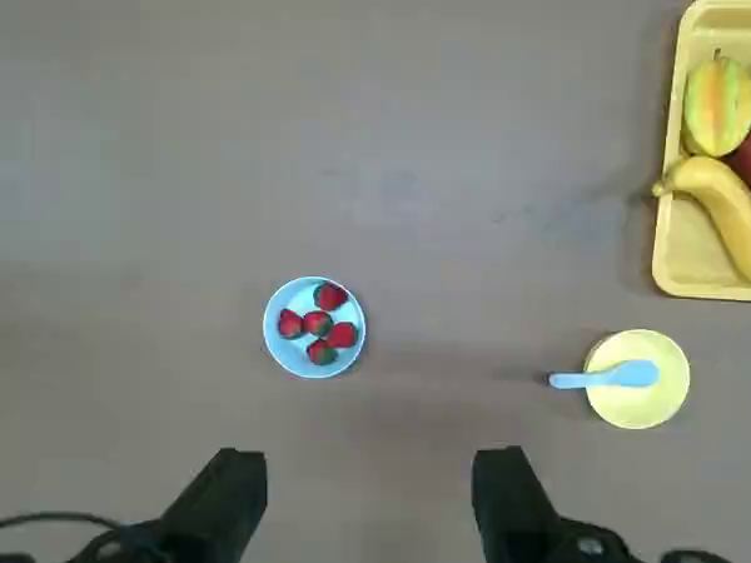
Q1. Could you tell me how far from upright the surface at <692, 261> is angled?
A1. 89 deg

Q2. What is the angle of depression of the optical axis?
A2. 84 deg

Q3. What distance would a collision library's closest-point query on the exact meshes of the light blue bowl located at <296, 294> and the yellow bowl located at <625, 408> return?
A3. 258 mm

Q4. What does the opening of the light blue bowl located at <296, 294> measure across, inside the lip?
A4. 106 mm

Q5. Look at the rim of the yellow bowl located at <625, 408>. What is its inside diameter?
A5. 108 mm

